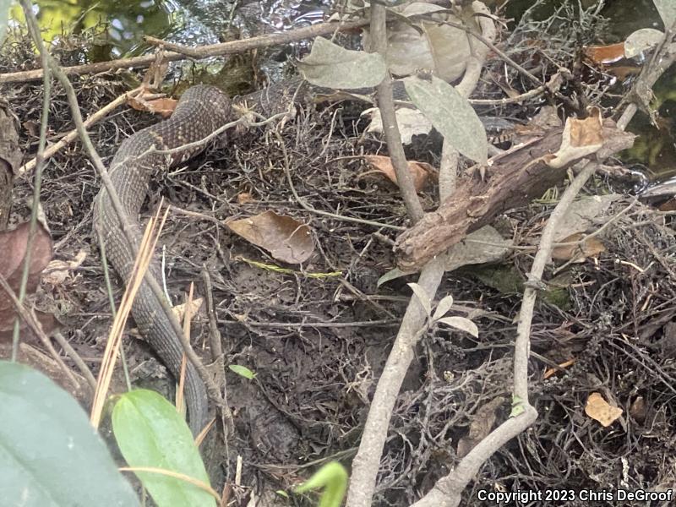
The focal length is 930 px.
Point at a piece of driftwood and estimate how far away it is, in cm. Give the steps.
Pixel: (494, 194)
Endpoints: (396, 253), (614, 123)
Span in the image = √((614 - 396)² + (253 - 123)²) = 254 px
Actual span ≈ 21.5 cm
Depth = focal length · actual span / span in the image = 930 · 21.5 / 254 = 78.7 cm
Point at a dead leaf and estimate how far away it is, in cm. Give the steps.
Pixel: (276, 236)
Endpoints: (226, 220), (313, 248)
Span in the image = √((313 - 226)² + (248 - 220)²) = 91 px
Actual span ≈ 9.3 cm
Depth = focal length · actual span / span in the image = 930 · 9.3 / 91 = 95.0 cm
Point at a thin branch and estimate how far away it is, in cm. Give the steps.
Pixel: (74, 131)
Endpoints: (19, 173), (139, 86)
Span in the image = √((139 - 19)² + (173 - 86)²) = 148 px
Actual span ≈ 15.6 cm
Depth = focal length · actual span / span in the image = 930 · 15.6 / 148 = 98.0 cm
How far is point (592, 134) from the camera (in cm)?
76.1
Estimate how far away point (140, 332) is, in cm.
90.2
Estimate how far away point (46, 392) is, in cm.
44.3
